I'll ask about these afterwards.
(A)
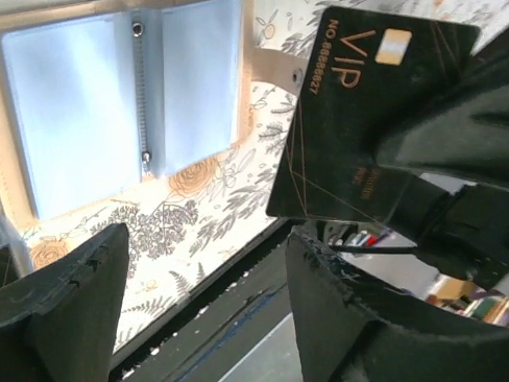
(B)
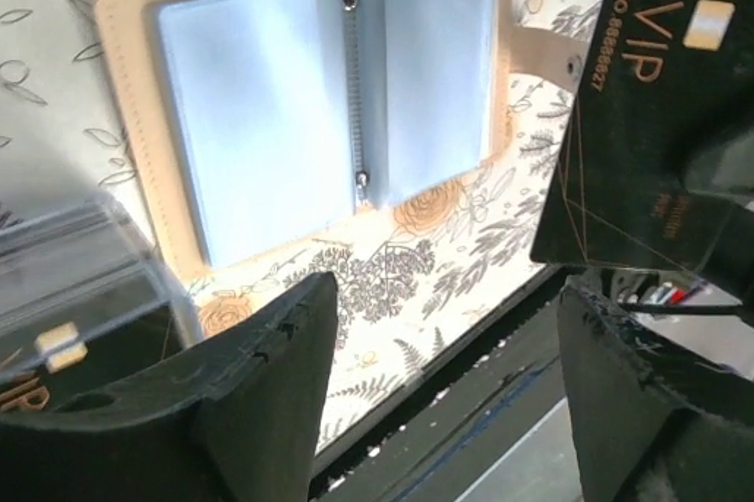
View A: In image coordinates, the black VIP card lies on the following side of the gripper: right.
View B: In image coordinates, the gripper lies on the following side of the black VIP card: left.
